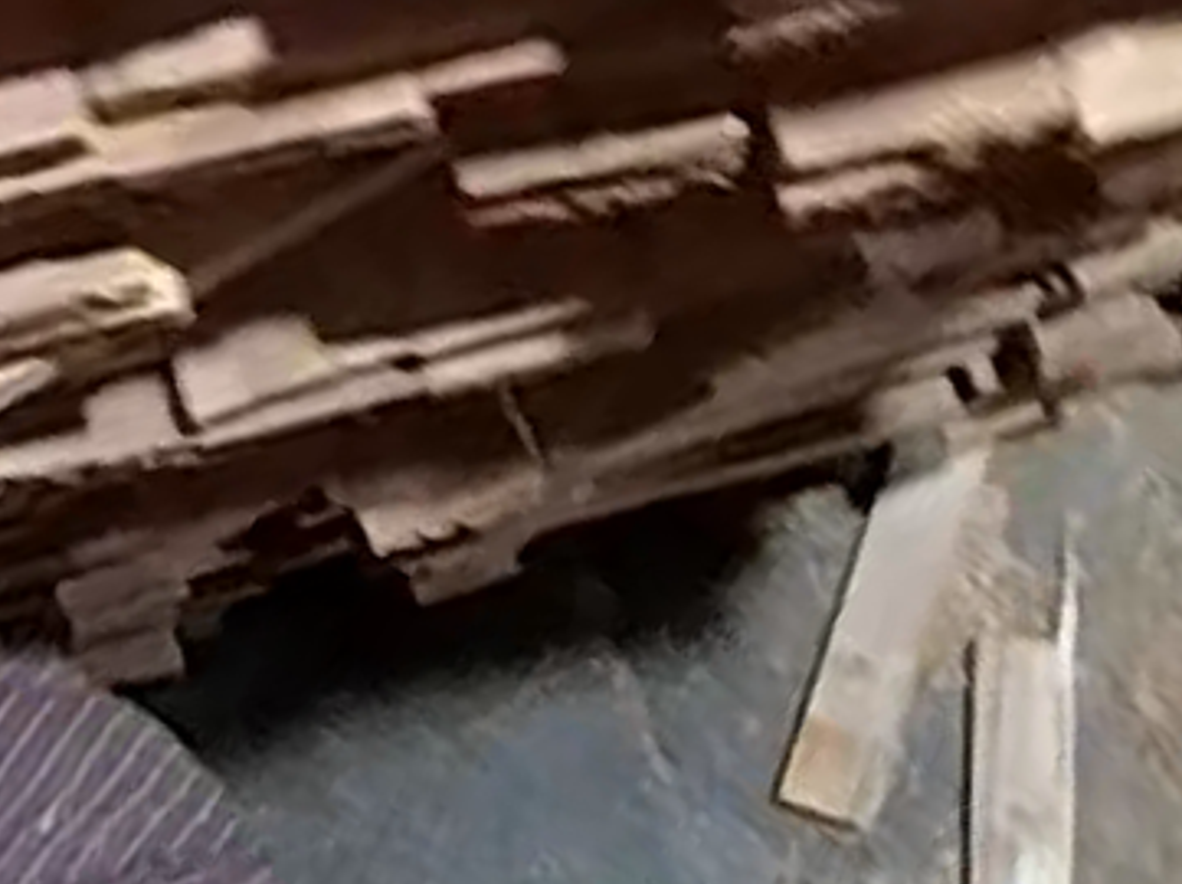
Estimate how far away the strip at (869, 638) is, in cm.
138.3
